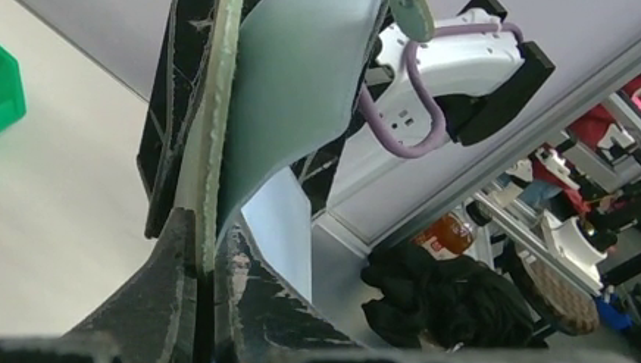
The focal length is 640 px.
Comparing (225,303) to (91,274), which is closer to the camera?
(225,303)

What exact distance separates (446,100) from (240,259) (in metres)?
0.510

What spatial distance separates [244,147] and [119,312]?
0.175 feet

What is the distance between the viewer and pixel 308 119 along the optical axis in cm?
13.0

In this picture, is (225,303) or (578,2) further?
(578,2)

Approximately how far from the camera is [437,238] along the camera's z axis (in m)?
1.061

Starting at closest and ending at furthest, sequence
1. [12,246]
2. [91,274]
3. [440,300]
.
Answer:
[12,246] < [91,274] < [440,300]

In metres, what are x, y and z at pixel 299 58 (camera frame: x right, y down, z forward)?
(-0.005, -0.026, 0.133)

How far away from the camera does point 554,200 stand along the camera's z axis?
1.693 m

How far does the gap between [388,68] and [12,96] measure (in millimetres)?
436

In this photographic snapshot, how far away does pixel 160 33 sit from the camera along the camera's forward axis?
91.3 cm

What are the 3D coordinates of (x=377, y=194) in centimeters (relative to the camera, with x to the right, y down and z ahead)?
(8.2, 1.9, 102.3)

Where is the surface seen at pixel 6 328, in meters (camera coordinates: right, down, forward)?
(-0.284, 0.134, 0.548)

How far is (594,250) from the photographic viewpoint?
5.218 ft

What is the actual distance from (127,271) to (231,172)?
604 millimetres

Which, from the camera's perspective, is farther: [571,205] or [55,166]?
[571,205]

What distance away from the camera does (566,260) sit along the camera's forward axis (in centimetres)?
157.3

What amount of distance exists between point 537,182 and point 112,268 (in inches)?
48.11

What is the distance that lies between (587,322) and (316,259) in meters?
1.245

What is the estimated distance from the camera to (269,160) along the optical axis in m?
0.127

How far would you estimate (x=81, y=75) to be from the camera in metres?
0.830

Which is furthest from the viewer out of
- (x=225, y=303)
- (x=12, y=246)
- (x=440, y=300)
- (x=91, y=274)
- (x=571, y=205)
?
(x=571, y=205)

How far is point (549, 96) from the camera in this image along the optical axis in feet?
2.960
